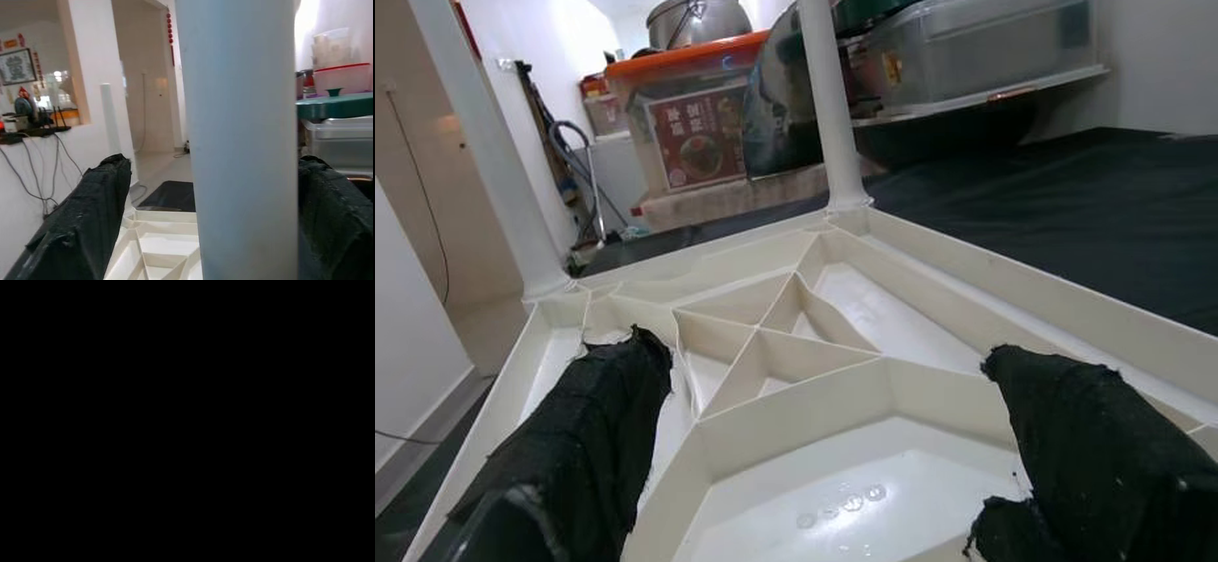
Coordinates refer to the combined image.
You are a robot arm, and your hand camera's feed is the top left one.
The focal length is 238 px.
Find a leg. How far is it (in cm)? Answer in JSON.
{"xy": [236, 145], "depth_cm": 6.7}
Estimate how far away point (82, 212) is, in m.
0.063
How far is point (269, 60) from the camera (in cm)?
6.9
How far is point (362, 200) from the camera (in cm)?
6.6
